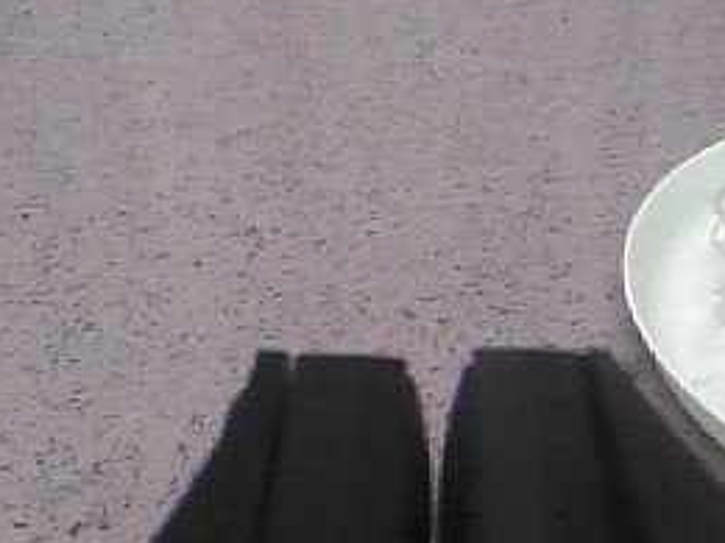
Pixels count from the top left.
estimated depth of the point at (x=416, y=282): 0.417m
the point at (x=567, y=491) camera distance: 0.096m
the point at (x=559, y=396) or the point at (x=230, y=229) in front: The point at (x=559, y=396)
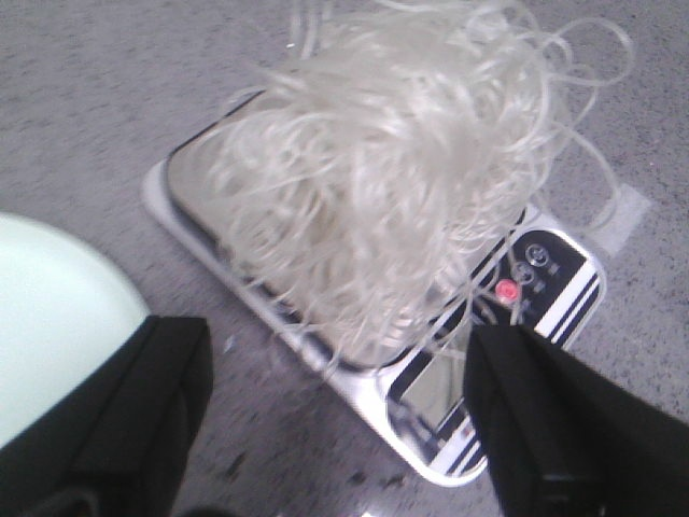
estimated depth of the point at (x=417, y=257): 0.204m
the point at (x=38, y=167) camera distance: 0.271m
the point at (x=27, y=157) or the point at (x=78, y=331) in front: The point at (x=78, y=331)
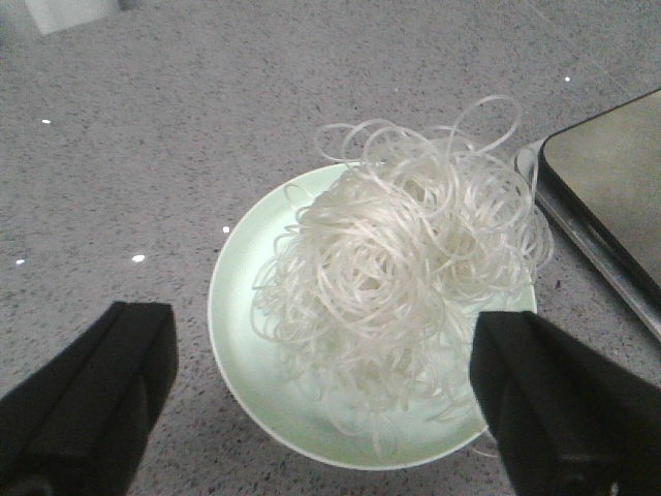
estimated depth of the point at (x=514, y=233): 0.256m
the point at (x=354, y=33) camera distance: 0.440m
the point at (x=247, y=137) or the point at (x=153, y=401) in front: The point at (x=153, y=401)
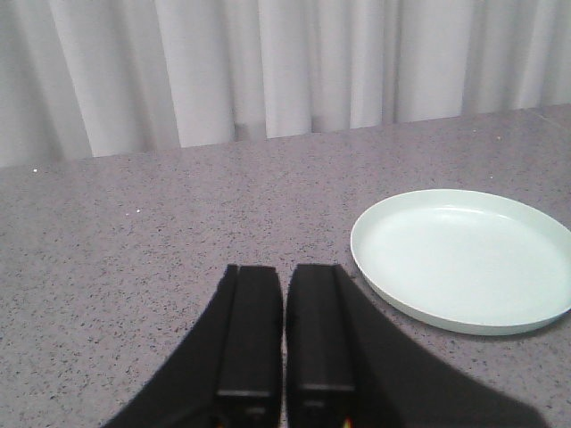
estimated depth of the point at (x=515, y=119): 0.653m
the point at (x=526, y=77) camera distance: 0.675m
the point at (x=361, y=58) or the point at (x=422, y=322) in front: The point at (x=422, y=322)
